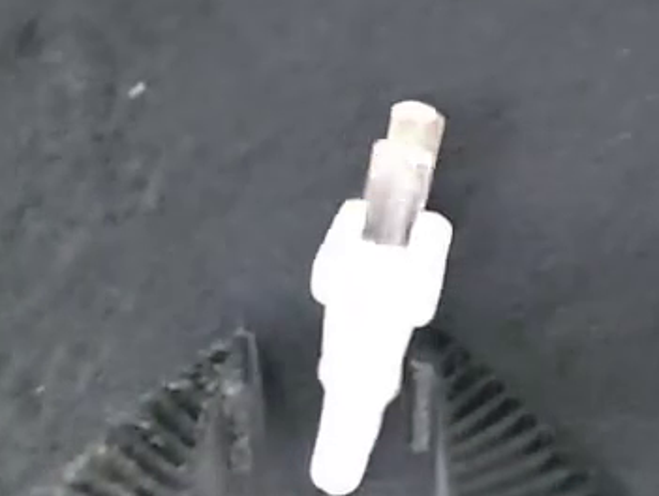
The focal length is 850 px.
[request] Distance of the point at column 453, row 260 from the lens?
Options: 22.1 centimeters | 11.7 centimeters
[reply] 11.7 centimeters
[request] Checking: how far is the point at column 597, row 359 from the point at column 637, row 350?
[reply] 0.6 centimeters
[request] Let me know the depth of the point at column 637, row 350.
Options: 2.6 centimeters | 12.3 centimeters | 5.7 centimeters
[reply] 12.3 centimeters
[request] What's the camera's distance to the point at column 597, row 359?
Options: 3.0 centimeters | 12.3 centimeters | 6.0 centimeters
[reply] 12.3 centimeters
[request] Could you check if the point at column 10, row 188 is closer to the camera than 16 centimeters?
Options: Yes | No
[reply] Yes
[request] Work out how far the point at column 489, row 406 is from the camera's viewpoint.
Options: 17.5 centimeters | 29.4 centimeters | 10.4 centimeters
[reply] 10.4 centimeters
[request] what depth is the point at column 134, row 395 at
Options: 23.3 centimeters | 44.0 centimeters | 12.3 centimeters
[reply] 12.3 centimeters
